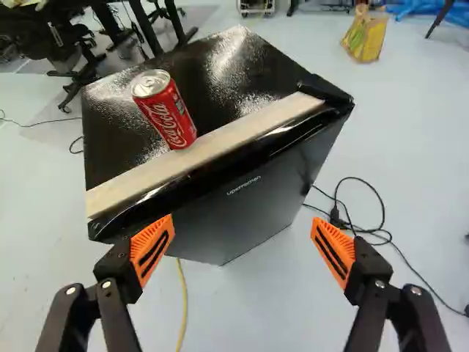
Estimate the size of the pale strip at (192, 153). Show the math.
Physical size ≈ 42.5 cm
Opposite edges: (86, 206), (311, 96)
Size in pixels = √((311 − 86)² + (206 − 96)²) = 250 px
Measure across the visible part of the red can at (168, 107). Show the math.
Physical size ≈ 5.3 cm
Opposite edges: (147, 118), (182, 101)
Size in pixels = √((182 − 147)² + (118 − 101)²) = 39 px
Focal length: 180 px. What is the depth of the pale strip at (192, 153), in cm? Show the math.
Distance = focal length × physical size / size in pixels = 180 × 42.5 / 250 = 30.6 cm
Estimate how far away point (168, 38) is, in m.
2.269
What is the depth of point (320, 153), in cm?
40.1
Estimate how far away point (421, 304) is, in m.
0.091
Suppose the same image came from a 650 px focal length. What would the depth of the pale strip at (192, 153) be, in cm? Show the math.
Distance = focal length × physical size / size in pixels = 650 × 42.5 / 250 = 110.5 cm
